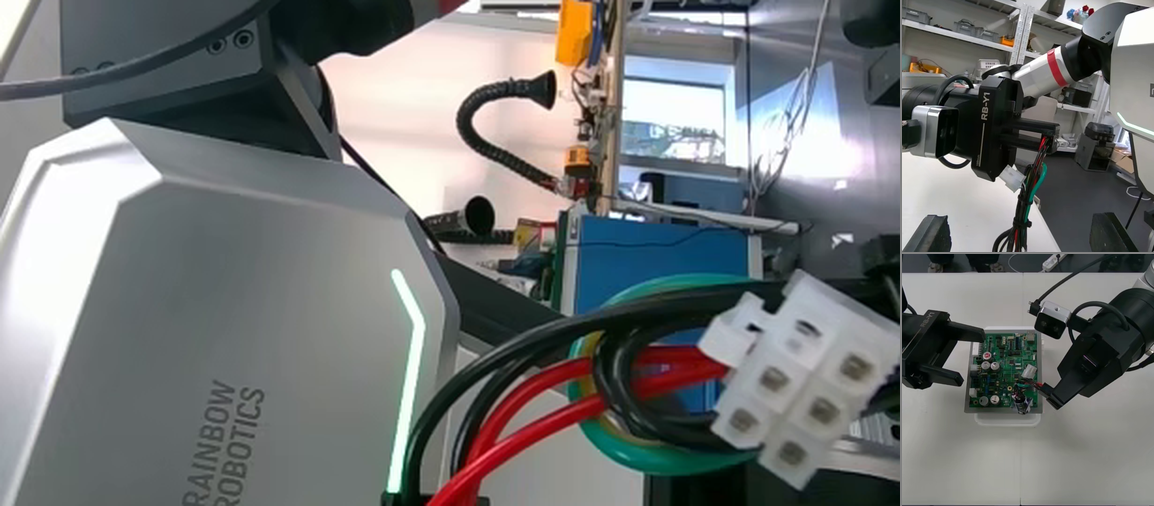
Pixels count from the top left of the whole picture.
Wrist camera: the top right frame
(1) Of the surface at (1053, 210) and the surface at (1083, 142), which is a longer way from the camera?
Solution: the surface at (1083, 142)
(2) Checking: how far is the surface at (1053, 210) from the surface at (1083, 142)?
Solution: 1.75 m
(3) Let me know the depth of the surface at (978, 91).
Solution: 0.21 m
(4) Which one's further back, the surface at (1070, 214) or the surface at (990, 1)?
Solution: the surface at (990, 1)
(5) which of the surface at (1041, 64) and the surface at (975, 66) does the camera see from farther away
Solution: the surface at (975, 66)
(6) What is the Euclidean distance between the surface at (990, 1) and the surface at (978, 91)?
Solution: 2.90 m
